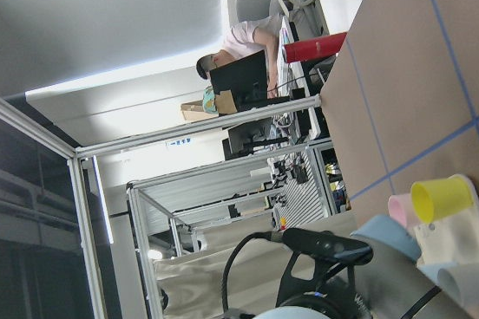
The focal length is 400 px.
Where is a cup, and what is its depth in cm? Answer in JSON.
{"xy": [437, 198], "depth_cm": 67.9}
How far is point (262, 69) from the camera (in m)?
2.238
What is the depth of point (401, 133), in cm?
91.2
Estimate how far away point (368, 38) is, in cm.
96.4
